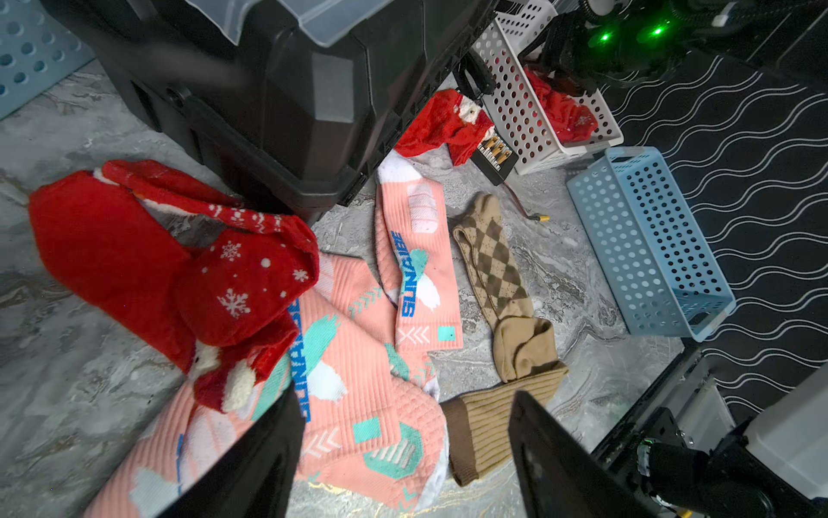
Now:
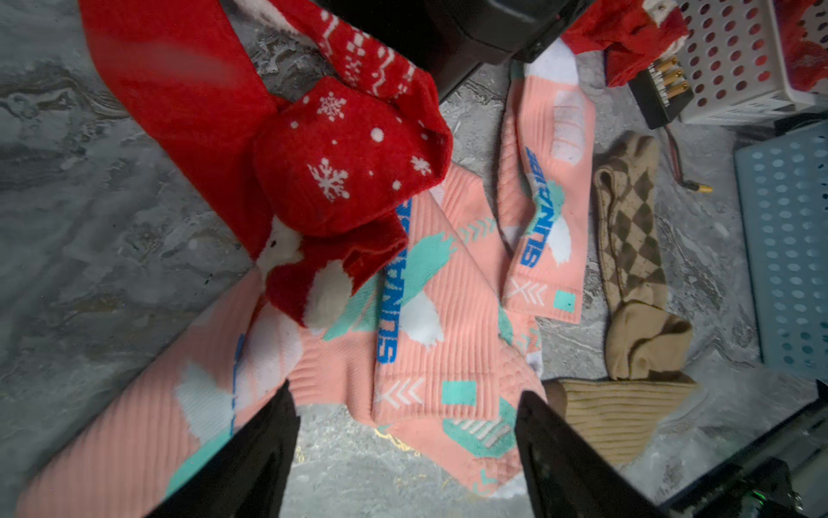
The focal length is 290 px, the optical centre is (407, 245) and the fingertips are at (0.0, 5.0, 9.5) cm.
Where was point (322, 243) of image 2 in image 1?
[234, 349]
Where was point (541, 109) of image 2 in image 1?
[399, 201]
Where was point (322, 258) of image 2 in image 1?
[233, 361]
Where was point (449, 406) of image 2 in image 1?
[362, 443]
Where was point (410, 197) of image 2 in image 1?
[296, 298]
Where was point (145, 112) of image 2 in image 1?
[88, 288]
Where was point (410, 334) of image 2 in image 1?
[319, 395]
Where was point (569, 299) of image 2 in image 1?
[450, 331]
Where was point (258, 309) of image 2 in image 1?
[194, 411]
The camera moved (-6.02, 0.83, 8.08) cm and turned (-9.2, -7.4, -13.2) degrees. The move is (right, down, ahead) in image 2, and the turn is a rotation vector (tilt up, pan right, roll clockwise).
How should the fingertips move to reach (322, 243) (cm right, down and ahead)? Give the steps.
Match in image 1: (234, 349)
Lens distortion: small
Without the rotation = (234, 349) rotated by (9.2, 7.4, 13.2) degrees = (274, 261)
Shift in x = 274 − 322 = -48 px
Pixels from centre = 274 − 407 = -133 px
Depth = (focal length × move right − pixels from centre × move ahead) / shift = (290 × (-6.02) − (-133) × 8.08) / (-48) = (-1745.8 − (-1074.64)) / (-48) = -671.16 / (-48) = 14.0 cm
Right of the camera = (x − centre x) × depth / focal length = (322 − 407) × 14.0 / 290 = -4.1 cm
Down from the camera = (y − centre y) × depth / focal length = (243 − 245) × 14.0 / 290 = -0.1 cm
From the fingertips = (right, down, depth) − fingertips = (-4.1, -0.1, 14.0) − (0.0, 5.0, 9.5) = (-4.1, -5.1, 4.5) cm
Between the fingers? no
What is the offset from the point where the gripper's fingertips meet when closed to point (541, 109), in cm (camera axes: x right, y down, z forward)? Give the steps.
Match in image 1: (399, 201)
Lens distortion: small
Without the rotation = (399, 201) rotated by (9.2, 7.4, 13.2) degrees = (453, 155)
Shift in x = 453 − 541 = -88 px
Pixels from centre = 453 − 407 = 46 px
Depth = (focal length × move right − pixels from centre × move ahead) / shift = (290 × (-6.02) − 46 × 8.08) / (-88) = (-1745.8 − 371.68) / (-88) = -2117.48 / (-88) = 24.1 cm
Right of the camera ≈ 11.1 cm
Down from the camera ≈ -10.5 cm
From the fingertips = (right, down, depth) − fingertips = (11.1, -10.5, 24.1) − (0.0, 5.0, 9.5) = (11.1, -15.5, 14.6) cm
Between the fingers? no
